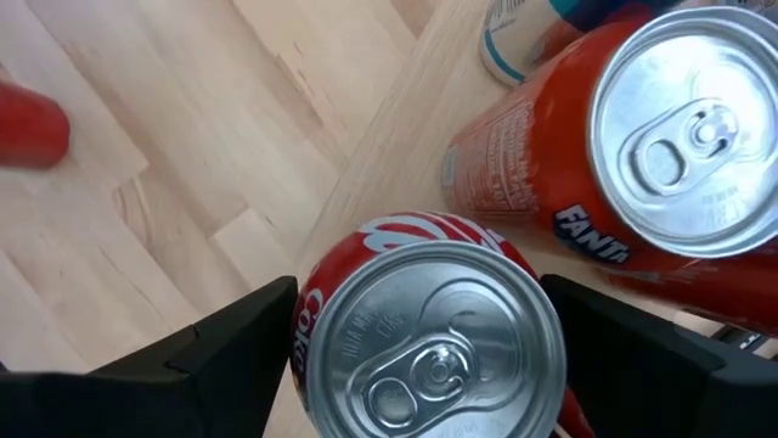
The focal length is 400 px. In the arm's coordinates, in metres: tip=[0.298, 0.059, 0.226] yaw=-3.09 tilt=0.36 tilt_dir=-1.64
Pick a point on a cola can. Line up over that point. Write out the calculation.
Cola can: at (419, 335)
Going straight down, the gripper lands at: (423, 288)
Offset right in the picture ≈ -0.004 m
Offset up in the picture ≈ -0.005 m
Picture right, in the arm's axes = (cos(yaw), sin(yaw)) = (cos(-3.09), sin(-3.09)) = (-0.999, -0.052)
Picture up, in the arm's axes = (-sin(yaw), cos(yaw)) = (0.052, -0.999)
Move = offset right × picture right + offset up × picture up = -0.004 × (-0.999, -0.052) + (-0.005) × (0.052, -0.999) = (0.004, 0.005) m
Target = tip + move = (0.298, 0.059) + (0.004, 0.005) = (0.302, 0.064) m
Distance to move = √(0.004² + 0.005²) = 0.006 m
Lined up before moving (within 0.02 m)? 0.006 < 0.02, so yes
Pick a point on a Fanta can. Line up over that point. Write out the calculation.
Fanta can: at (608, 159)
Going straight down, the gripper lands at: (423, 288)
Offset right in the picture ≈ 0.037 m
Offset up in the picture ≈ 0.031 m
Picture right, in the arm's axes = (cos(yaw), sin(yaw)) = (cos(-3.09), sin(-3.09)) = (-0.999, -0.052)
Picture up, in the arm's axes = (-sin(yaw), cos(yaw)) = (0.052, -0.999)
Move = offset right × picture right + offset up × picture up = 0.037 × (-0.999, -0.052) + 0.031 × (0.052, -0.999) = (-0.035, -0.033) m
Target = tip + move = (0.298, 0.059) + (-0.035, -0.033) = (0.263, 0.026) m
Distance to move = √((-0.035)² + (-0.033)²) = 0.048 m
Lined up before moving (within 0.02 m)? 0.048 ≥ 0.02, so no
